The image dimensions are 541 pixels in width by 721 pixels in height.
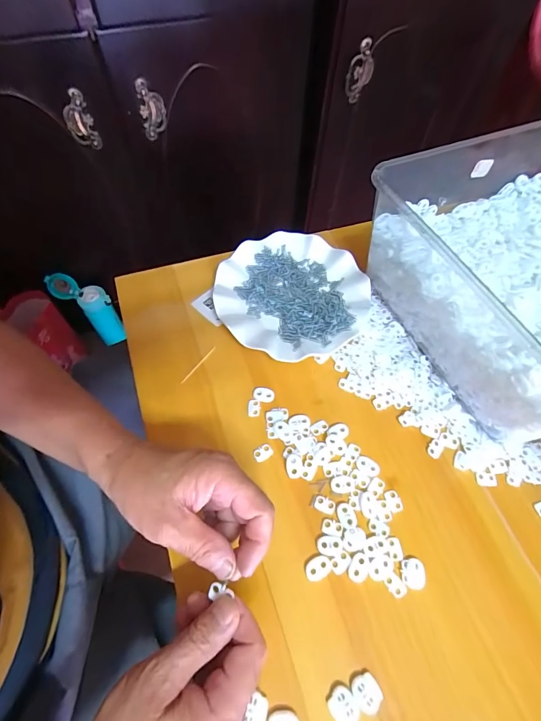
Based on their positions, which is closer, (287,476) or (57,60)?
(287,476)

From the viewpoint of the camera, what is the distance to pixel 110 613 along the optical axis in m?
0.43

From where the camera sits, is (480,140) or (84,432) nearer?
(84,432)

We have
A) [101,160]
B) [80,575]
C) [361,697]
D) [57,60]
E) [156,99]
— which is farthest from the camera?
[101,160]

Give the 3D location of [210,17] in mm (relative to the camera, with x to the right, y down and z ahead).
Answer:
(-86, -491, 527)

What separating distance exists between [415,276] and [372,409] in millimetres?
145

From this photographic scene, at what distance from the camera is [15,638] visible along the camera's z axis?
10.94 inches

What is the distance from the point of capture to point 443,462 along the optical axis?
0.37 metres

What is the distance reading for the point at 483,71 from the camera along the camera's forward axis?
2.484 ft

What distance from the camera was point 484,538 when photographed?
13.25 inches

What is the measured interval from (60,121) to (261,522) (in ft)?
2.16

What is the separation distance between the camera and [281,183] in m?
0.73

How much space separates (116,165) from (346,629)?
29.62 inches

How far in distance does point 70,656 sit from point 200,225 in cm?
71.7

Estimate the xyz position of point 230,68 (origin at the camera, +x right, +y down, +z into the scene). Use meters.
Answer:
(-0.063, -0.458, 0.578)

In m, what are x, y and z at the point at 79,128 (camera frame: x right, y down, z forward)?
(-0.301, -0.365, 0.578)

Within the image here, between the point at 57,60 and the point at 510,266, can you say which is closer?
the point at 510,266

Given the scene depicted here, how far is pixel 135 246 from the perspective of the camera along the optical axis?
813 millimetres

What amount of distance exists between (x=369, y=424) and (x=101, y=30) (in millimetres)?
620

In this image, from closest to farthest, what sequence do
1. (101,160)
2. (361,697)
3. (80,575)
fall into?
(361,697), (80,575), (101,160)

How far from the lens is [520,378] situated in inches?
11.94

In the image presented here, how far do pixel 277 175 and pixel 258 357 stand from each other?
18.35 inches

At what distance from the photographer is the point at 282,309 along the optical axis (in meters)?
0.44
